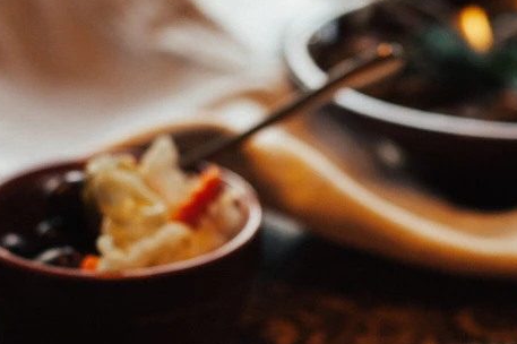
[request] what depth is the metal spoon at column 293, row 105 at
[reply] It's 64.2 cm away.
